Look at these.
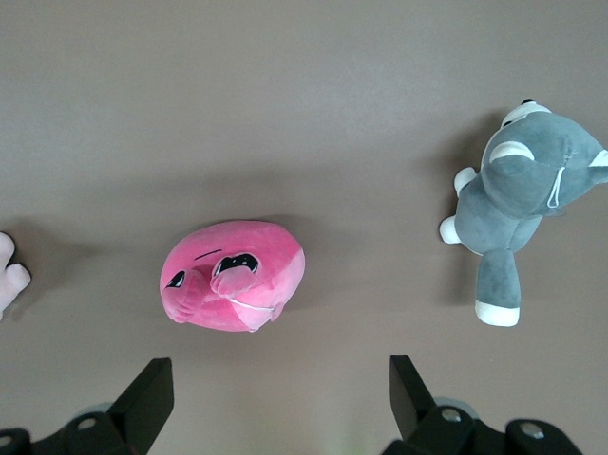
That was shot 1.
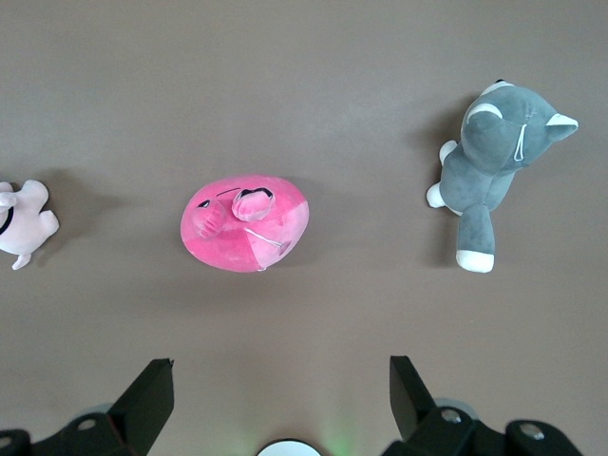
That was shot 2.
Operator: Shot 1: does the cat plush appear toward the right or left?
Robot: Right
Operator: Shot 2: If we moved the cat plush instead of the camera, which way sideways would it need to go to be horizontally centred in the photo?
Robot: Right
